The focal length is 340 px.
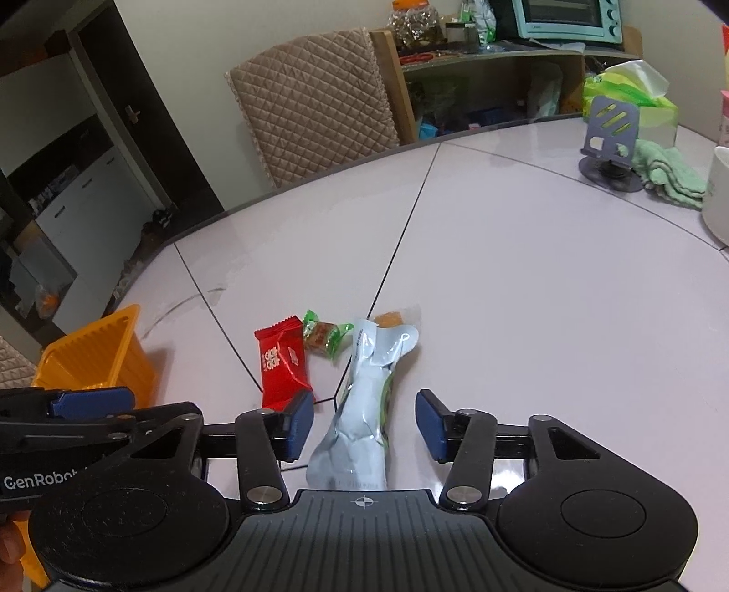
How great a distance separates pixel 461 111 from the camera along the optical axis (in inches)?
42.24

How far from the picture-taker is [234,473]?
0.698 ft

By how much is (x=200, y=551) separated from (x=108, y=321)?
328mm

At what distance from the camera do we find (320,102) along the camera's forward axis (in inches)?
33.84

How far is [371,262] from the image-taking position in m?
0.313

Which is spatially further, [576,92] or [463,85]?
[463,85]

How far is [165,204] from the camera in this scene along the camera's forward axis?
2650mm

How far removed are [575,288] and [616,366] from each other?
2.93 inches

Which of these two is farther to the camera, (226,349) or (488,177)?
(488,177)

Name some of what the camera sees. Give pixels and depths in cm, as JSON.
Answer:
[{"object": "bench", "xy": [524, 295], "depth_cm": 24.2}, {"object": "silvery packet", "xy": [365, 410], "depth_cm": 19.6}]

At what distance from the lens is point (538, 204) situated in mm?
303

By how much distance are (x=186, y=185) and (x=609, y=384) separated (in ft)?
10.755

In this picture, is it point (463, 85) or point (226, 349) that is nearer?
point (226, 349)

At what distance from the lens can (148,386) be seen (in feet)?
0.905

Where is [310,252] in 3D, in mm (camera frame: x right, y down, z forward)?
(-57, -66, 350)

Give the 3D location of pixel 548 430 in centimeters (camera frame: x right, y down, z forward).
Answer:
(5.0, 3.1, 7.9)

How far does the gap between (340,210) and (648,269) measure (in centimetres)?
33.3

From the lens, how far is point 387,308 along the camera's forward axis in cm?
27.2
